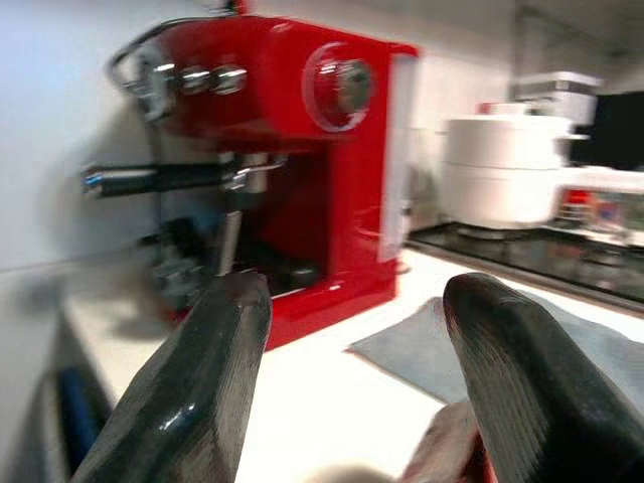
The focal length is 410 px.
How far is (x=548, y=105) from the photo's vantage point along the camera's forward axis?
3.086 feet

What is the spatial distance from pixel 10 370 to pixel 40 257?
0.12 metres

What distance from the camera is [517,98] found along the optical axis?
988mm

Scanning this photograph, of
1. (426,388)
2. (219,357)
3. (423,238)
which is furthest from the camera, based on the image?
(423,238)

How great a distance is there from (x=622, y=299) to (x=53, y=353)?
2.078 feet

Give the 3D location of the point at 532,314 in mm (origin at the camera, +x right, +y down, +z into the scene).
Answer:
(37, 13, 74)

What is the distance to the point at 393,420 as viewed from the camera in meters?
0.28

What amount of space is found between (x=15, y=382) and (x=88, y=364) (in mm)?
119

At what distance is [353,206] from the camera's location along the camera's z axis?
15.73 inches

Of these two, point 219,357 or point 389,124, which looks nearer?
point 219,357

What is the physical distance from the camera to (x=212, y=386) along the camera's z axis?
0.06 m

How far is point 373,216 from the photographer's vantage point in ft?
1.38

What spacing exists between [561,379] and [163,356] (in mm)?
61

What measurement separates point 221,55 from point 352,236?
0.663 feet

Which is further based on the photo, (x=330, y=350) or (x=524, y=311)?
(x=330, y=350)

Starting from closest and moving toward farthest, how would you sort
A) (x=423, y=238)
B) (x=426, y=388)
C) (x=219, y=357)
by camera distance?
(x=219, y=357), (x=426, y=388), (x=423, y=238)

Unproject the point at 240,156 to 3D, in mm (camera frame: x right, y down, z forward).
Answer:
(-76, -75, 359)

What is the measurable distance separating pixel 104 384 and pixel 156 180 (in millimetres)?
174

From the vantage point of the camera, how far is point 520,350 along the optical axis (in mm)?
67

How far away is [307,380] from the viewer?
32.7 centimetres

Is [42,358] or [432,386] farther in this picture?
[42,358]

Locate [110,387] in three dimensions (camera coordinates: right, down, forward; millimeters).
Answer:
(-174, 116, 324)

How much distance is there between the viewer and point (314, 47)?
1.032ft
